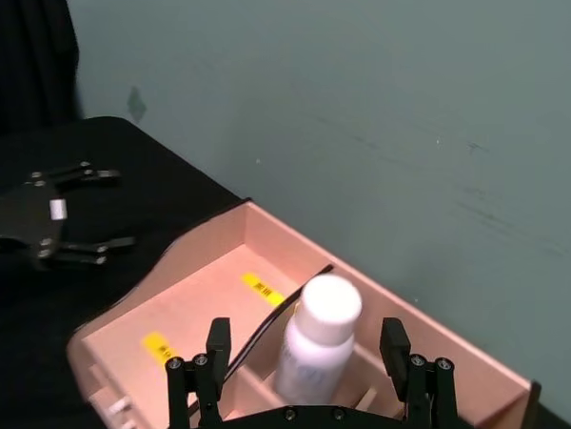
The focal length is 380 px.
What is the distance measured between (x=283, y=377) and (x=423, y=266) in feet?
0.846

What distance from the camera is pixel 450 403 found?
4.76 inches

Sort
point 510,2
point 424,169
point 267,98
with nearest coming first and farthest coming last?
point 510,2 → point 424,169 → point 267,98

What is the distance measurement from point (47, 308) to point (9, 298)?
0.141 ft

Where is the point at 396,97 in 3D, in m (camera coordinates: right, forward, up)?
(0.115, 0.384, 0.121)

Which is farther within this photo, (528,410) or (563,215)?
(563,215)

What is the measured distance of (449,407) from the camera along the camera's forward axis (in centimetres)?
12.0

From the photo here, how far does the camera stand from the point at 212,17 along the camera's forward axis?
0.513 metres

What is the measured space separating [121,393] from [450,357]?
0.245 metres

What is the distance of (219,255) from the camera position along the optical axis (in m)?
0.374

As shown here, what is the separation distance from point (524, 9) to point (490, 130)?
9.7 centimetres

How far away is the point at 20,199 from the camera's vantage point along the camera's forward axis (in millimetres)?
316

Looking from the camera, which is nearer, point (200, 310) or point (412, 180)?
point (200, 310)

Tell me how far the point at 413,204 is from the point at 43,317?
0.414 metres

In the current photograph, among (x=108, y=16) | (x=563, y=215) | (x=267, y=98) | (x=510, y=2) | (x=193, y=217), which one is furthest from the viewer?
(x=108, y=16)

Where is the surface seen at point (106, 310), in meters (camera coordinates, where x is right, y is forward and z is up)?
(-0.141, 0.294, -0.075)

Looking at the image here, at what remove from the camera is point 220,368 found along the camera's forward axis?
0.139m

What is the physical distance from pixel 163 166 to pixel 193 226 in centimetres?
37.3

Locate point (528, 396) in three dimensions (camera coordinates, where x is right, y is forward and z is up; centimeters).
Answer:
(15.7, 23.9, -11.7)

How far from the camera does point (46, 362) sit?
0.352 metres

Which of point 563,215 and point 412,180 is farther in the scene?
point 412,180

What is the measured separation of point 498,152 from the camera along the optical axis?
339 millimetres

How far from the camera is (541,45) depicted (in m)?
0.288
